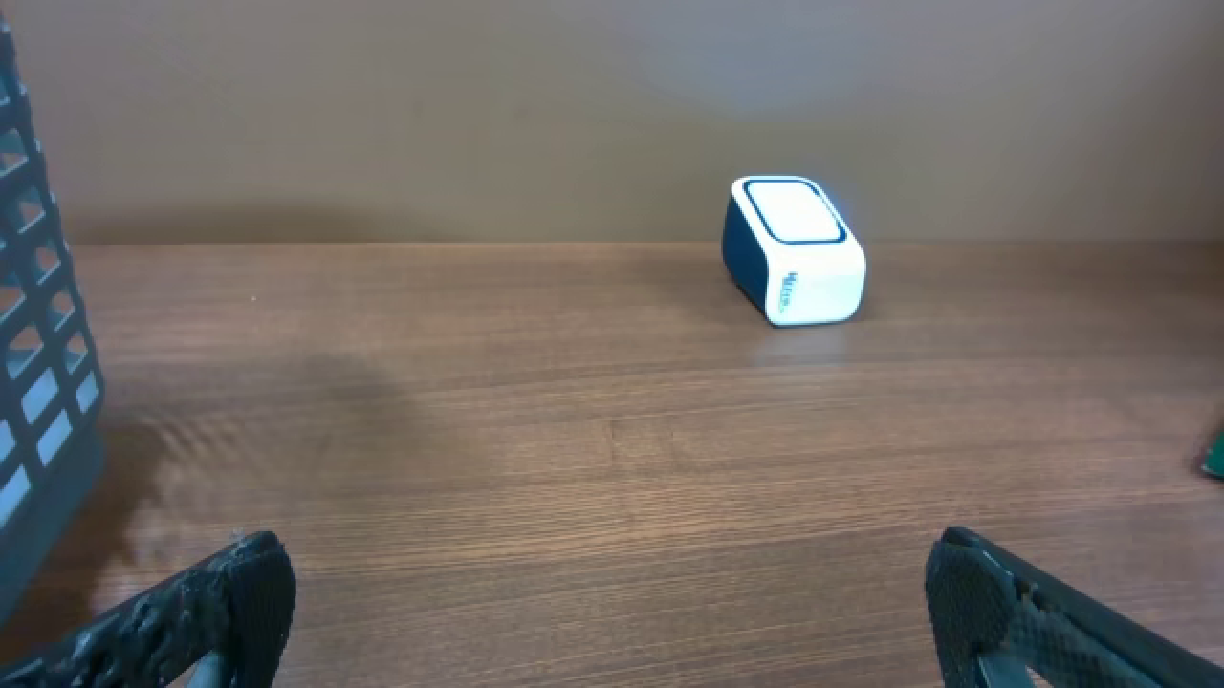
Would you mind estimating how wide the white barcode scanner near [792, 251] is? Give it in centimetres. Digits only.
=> 11.3
